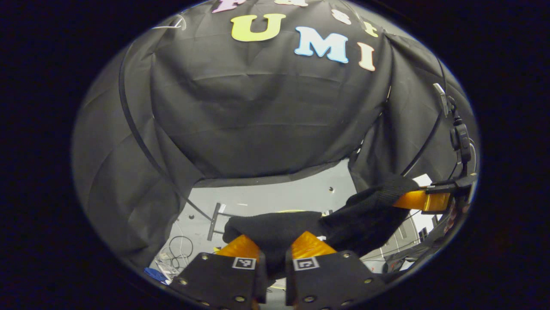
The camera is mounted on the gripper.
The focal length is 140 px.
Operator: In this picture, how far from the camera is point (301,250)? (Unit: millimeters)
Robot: roughly 83 mm
